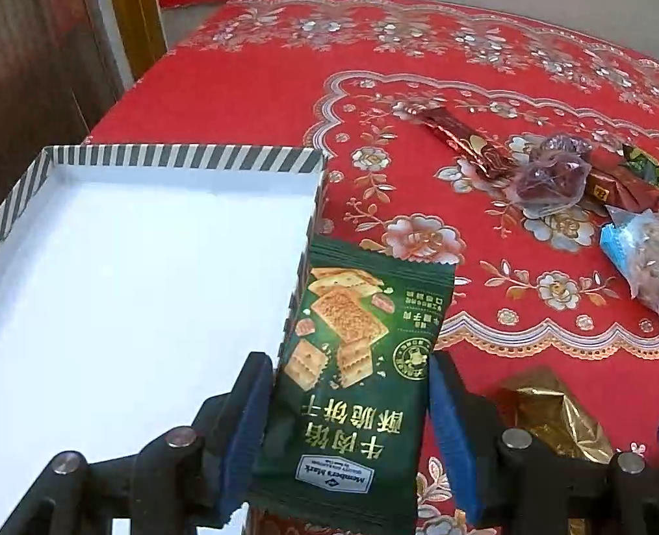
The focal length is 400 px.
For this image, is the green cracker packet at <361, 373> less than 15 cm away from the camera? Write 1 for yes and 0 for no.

1

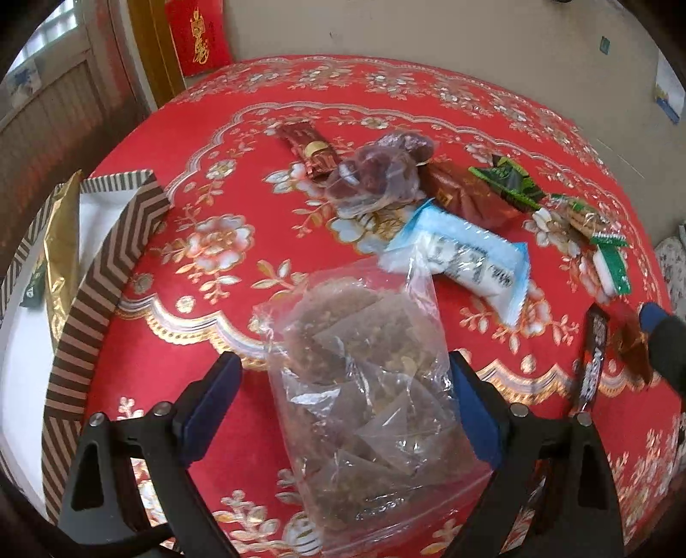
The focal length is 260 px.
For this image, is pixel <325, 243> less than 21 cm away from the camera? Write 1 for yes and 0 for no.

1

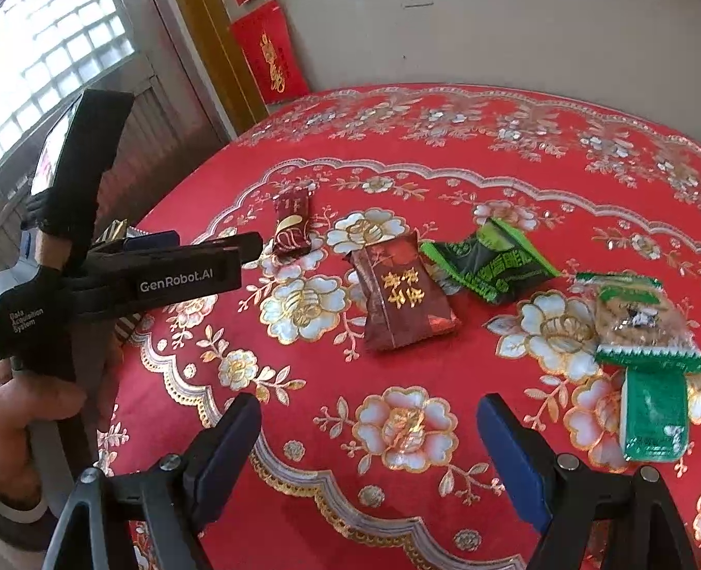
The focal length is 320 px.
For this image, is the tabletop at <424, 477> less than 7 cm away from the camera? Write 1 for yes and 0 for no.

0

